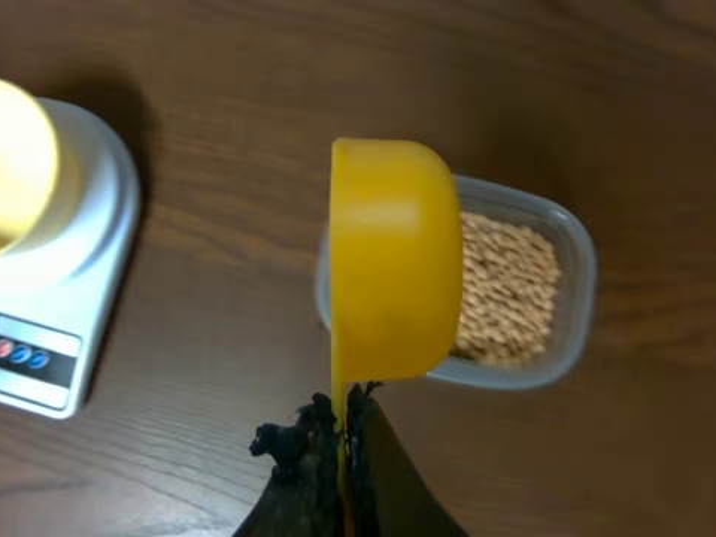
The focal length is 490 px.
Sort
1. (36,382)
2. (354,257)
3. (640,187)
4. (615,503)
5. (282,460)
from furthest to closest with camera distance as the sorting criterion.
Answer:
(640,187)
(615,503)
(36,382)
(354,257)
(282,460)

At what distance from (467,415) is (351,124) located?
0.234 meters

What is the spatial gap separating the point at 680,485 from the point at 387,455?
37.8 centimetres

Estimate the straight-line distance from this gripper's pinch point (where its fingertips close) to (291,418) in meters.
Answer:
0.267

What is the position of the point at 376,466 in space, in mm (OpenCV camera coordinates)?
(3, 28, 69)

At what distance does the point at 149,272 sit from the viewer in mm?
356

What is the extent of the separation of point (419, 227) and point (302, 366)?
27.2cm

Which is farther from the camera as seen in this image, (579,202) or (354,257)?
(579,202)

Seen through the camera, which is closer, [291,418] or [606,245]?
[291,418]

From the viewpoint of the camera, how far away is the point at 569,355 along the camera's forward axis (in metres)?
0.286

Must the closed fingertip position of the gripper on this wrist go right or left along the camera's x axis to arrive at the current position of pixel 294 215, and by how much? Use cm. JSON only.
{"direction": "left", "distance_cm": 4.2}

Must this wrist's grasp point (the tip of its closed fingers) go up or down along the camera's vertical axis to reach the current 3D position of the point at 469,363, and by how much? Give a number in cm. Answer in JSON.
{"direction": "down", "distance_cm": 2.3}

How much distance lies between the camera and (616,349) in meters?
0.362

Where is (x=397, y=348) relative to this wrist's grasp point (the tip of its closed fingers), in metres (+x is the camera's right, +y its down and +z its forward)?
(0.014, -0.018, 0.004)

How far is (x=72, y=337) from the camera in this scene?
328 millimetres

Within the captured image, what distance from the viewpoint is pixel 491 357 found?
12.13 inches

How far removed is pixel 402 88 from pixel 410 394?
23.4cm

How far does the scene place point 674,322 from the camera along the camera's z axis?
0.366 meters

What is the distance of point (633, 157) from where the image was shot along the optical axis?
0.381 metres

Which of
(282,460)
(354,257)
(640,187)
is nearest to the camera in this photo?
(282,460)

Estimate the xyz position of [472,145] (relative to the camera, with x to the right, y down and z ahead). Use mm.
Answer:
(87, -94, 377)

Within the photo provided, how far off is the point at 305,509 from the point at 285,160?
1.093 feet

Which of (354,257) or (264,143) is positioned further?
(264,143)

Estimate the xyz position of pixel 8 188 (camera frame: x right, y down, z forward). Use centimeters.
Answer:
(-24.4, -5.6, 32.0)

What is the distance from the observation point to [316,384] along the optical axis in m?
0.351

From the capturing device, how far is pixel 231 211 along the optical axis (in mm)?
364
